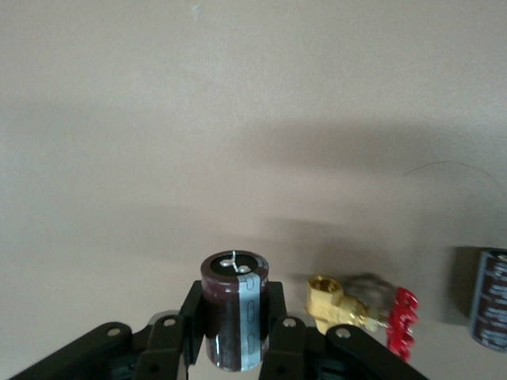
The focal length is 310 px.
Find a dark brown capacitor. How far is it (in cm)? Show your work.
Location: (236, 317)
Opposite edges: (205, 309), (264, 312)
Size in the image = √((264 - 205)² + (312 - 309)²) = 59 px
Actual size ≈ 2.6 cm
Depth = focal length × actual size / size in the image = 310 × 2.6 / 59 = 13.7 cm
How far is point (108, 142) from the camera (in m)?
0.24
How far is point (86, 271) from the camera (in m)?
0.28
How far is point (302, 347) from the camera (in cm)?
9.9
